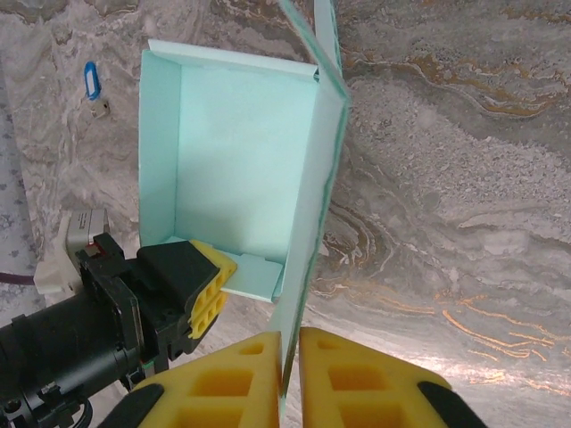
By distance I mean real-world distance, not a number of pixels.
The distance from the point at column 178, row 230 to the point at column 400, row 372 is 25 centimetres.
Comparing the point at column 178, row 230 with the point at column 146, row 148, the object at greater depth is the point at column 178, row 230.
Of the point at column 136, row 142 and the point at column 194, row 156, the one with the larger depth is the point at column 136, row 142.
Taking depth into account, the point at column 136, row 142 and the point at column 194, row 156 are 17 centimetres apart.
